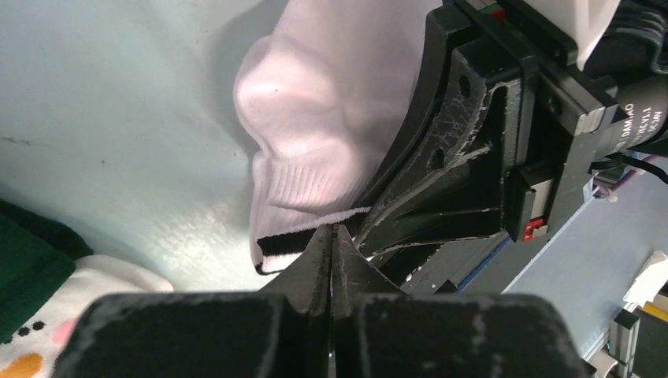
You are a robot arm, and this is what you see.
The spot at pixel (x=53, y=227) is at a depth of 0.13m.
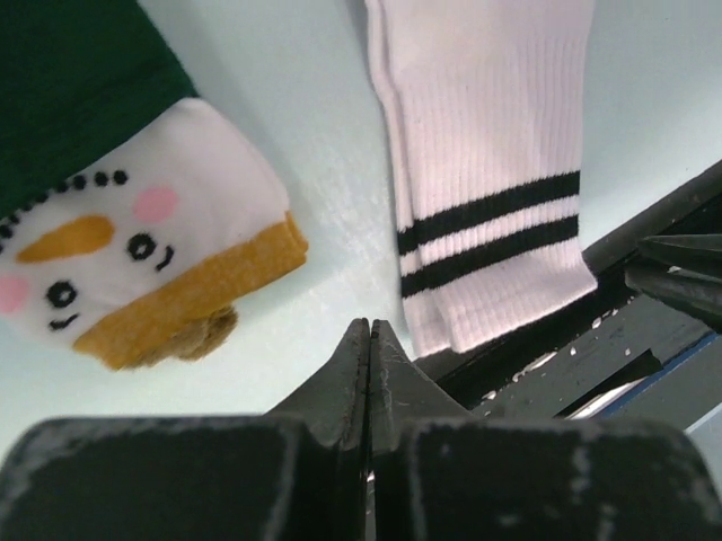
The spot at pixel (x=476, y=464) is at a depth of 0.03m.
